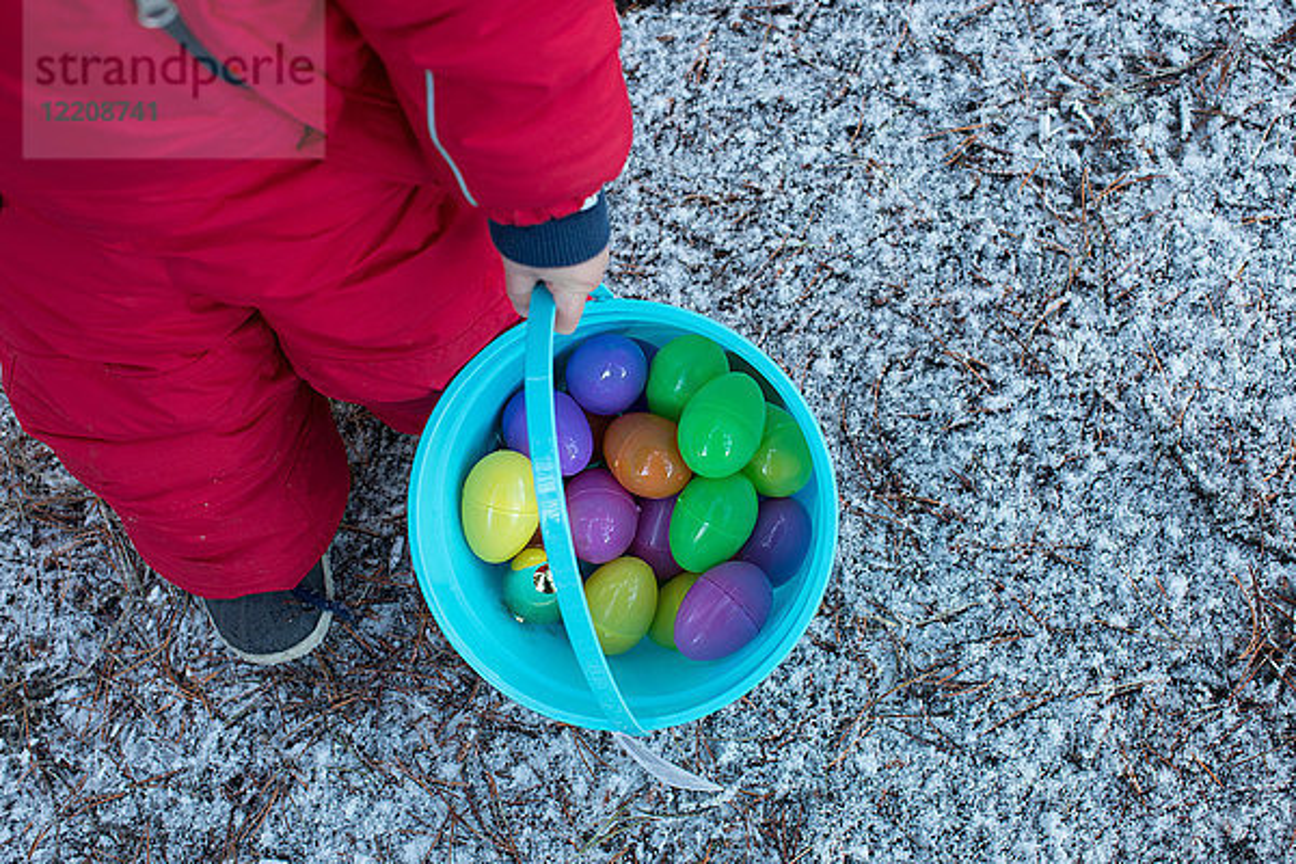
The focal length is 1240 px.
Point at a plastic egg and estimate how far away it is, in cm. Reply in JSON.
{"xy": [500, 506], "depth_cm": 64.8}
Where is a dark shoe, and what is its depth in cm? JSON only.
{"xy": [277, 618], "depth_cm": 72.3}
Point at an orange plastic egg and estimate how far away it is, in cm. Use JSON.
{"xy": [646, 456], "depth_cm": 66.8}
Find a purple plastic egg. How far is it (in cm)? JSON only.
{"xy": [722, 612], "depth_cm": 63.3}
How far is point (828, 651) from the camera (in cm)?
74.0
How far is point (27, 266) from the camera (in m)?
0.547
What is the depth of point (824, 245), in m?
0.783
